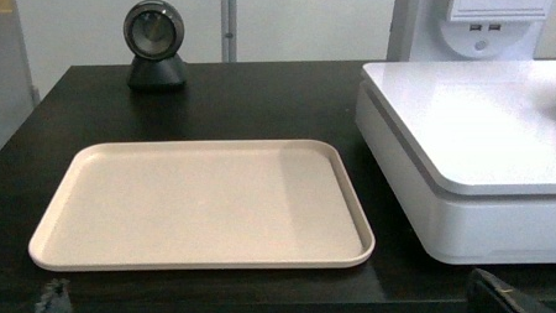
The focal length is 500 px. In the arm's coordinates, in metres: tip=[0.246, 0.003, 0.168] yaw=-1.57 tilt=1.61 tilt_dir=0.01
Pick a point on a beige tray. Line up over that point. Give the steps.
Beige tray: at (203, 203)
Going straight down, the gripper lands: below the picture
Error right in the picture ~ -0.028 m
Error up in the picture ~ 0.354 m
Picture right, in the arm's axes = (cos(yaw), sin(yaw)) = (cos(-1.57), sin(-1.57)) = (0.001, -1.000)
Picture up, in the arm's axes = (-sin(yaw), cos(yaw)) = (1.000, 0.001)
Move = error right * picture right + error up * picture up = -0.028 * (0.001, -1.000) + 0.354 * (1.000, 0.001) = (0.354, 0.028) m
Target = tip + move = (0.246, 0.003) + (0.354, 0.028) = (0.600, 0.031) m
Distance to move = sqrt(0.354**2 + 0.028**2) = 0.355 m
Lined up before moving (within 0.02 m)? 0.355 >= 0.02, so no
